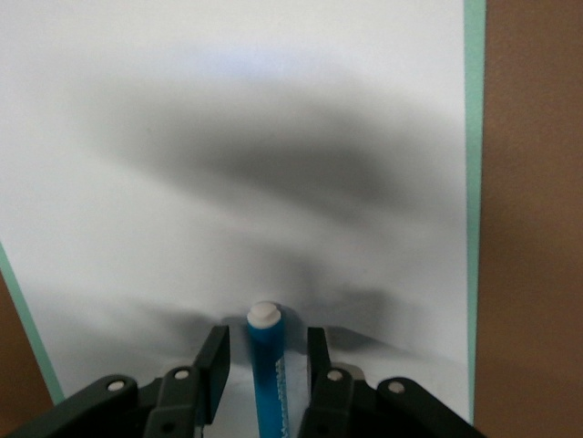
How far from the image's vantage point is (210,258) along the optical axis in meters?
0.159

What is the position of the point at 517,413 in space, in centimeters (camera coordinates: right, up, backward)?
(11.2, -9.6, -17.5)

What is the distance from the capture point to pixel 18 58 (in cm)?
14.0

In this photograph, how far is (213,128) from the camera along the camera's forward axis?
14.2cm

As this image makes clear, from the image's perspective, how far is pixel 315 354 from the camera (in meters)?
0.133

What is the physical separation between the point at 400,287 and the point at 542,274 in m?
0.062

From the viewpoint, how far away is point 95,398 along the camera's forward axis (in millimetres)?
101

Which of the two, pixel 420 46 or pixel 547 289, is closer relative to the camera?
pixel 420 46

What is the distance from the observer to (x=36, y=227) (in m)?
0.161

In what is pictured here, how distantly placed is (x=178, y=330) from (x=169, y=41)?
128mm

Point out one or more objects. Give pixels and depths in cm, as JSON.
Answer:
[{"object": "marker", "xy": [269, 374], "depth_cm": 15.8}]

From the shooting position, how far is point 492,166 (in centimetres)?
14.1

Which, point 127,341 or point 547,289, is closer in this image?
point 547,289

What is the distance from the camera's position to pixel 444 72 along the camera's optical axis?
131 mm

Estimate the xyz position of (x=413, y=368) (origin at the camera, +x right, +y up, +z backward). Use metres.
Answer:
(0.058, -0.071, -0.169)

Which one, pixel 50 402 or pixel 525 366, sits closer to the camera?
pixel 525 366

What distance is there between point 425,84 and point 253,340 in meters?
0.126

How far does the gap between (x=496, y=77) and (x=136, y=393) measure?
6.58 inches
